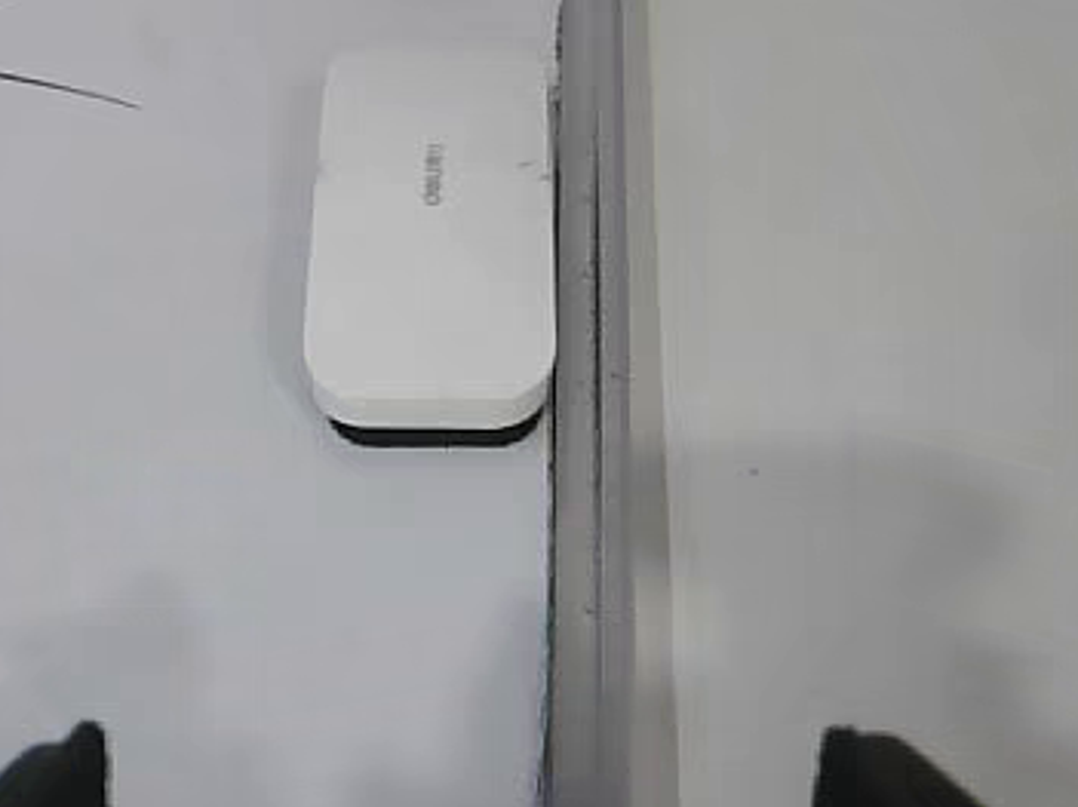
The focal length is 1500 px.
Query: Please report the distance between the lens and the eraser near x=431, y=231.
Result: That's 408 mm.
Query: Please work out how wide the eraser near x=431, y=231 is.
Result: 65 mm or so.
